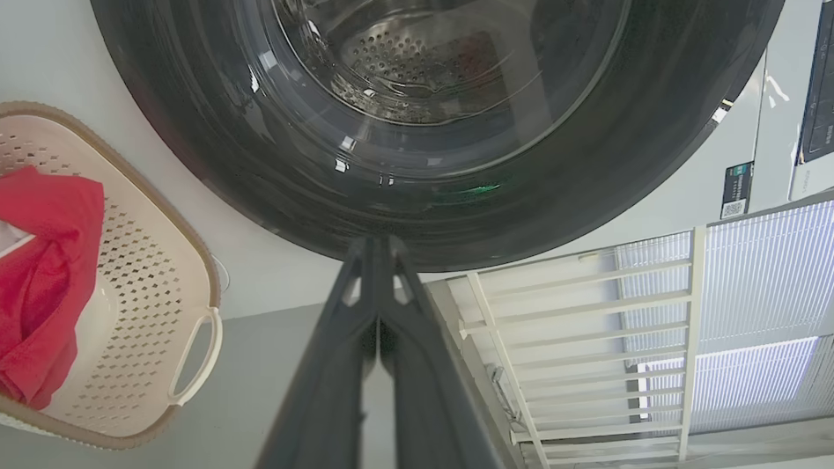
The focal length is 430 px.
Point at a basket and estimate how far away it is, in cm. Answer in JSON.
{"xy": [192, 258], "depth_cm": 51.4}
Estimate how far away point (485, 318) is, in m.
1.982
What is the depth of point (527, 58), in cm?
37.6
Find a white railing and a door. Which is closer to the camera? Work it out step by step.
White railing: pixel (604, 328), depth ≈ 194.8 cm
Door: pixel (165, 91), depth ≈ 36.4 cm
Depths: 36.4 < 194.8
Answer: door
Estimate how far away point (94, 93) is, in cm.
40.9
